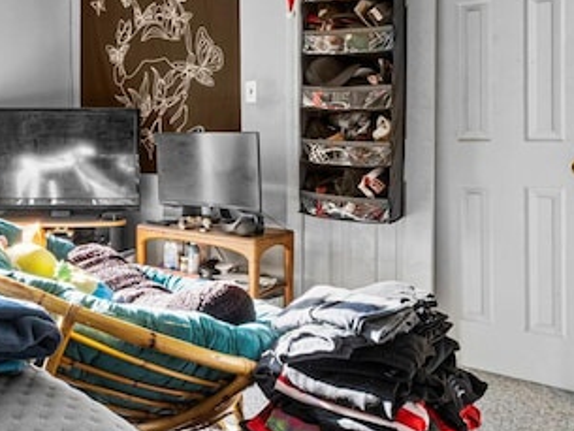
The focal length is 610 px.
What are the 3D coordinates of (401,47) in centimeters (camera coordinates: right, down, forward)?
(49, -74, 280)

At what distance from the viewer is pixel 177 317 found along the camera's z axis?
134cm

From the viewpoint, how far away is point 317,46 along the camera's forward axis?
284cm

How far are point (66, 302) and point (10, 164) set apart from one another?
249cm

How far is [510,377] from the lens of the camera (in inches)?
113

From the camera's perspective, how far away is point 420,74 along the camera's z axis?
2.86 meters

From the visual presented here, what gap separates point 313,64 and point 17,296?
2029mm

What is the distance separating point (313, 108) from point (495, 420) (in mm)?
1457

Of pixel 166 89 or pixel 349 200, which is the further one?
pixel 166 89

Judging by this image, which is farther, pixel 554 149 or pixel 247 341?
pixel 554 149

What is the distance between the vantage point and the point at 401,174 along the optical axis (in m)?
2.88

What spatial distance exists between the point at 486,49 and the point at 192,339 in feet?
6.69

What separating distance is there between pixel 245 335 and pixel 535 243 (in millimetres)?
1746

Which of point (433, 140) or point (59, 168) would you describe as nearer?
point (433, 140)

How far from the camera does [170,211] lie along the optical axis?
3635mm

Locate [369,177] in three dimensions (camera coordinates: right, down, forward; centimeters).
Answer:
(35, -17, 281)

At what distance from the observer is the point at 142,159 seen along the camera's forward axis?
3.73 metres

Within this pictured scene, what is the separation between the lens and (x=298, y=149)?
10.3 ft

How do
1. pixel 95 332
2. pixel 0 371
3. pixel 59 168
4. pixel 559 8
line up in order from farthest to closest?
1. pixel 59 168
2. pixel 559 8
3. pixel 95 332
4. pixel 0 371

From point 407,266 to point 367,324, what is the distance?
6.03 ft

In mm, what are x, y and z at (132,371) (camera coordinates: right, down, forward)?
(-336, 337, 1311)

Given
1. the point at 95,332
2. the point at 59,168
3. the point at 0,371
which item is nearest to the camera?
the point at 0,371

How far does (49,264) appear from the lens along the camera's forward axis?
167cm
